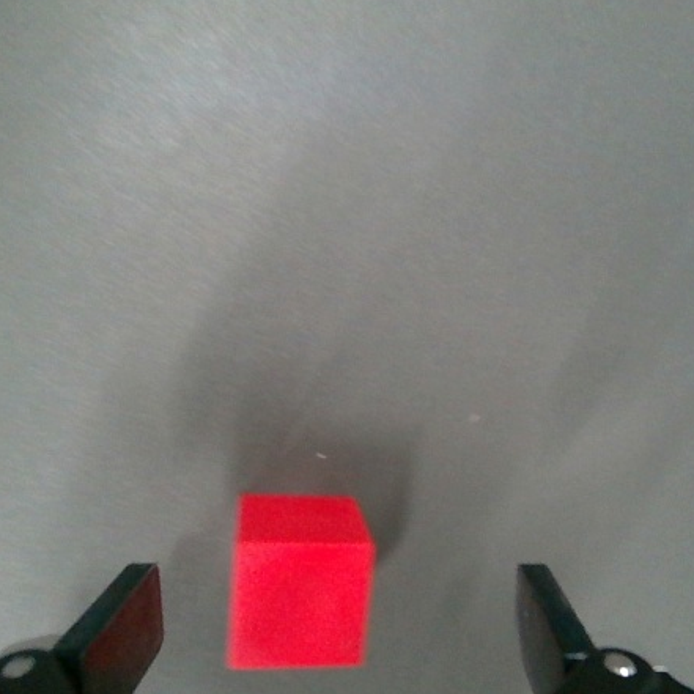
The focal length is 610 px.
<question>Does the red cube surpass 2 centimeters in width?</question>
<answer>Yes</answer>
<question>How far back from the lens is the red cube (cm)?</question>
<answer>14.5 centimeters</answer>
